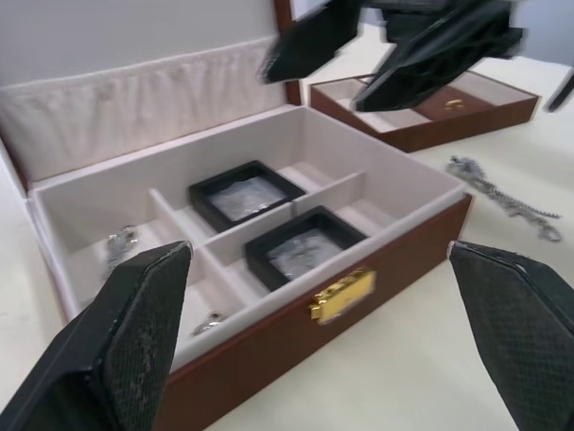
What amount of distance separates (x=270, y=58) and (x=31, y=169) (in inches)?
6.82

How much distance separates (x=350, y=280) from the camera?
0.179 m

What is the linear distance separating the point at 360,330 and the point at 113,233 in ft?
0.608

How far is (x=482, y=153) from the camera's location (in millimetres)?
368

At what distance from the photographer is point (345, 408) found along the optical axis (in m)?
0.177

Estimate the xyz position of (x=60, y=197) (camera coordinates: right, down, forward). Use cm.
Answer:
(-14.4, -1.1, 23.4)

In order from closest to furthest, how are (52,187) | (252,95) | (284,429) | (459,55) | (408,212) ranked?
(459,55), (284,429), (52,187), (408,212), (252,95)

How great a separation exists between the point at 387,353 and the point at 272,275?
0.077 m

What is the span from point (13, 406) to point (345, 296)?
143 millimetres

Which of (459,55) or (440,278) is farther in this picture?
(440,278)

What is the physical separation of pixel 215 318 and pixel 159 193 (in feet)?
0.356

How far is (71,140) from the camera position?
0.252 m

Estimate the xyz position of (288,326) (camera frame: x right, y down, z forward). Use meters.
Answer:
(0.001, 0.050, 0.166)

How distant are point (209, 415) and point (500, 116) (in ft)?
1.336

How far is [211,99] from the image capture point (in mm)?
302

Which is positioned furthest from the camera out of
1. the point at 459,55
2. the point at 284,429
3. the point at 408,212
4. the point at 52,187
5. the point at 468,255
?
the point at 408,212

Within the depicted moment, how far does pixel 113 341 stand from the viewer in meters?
0.058

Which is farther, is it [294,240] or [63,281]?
[294,240]

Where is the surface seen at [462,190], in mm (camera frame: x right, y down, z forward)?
(107, -15, 223)

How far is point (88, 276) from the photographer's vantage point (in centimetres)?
24.2

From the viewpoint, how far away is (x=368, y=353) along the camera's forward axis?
0.200 meters

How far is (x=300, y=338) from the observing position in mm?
179

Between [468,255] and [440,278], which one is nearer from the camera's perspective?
[468,255]
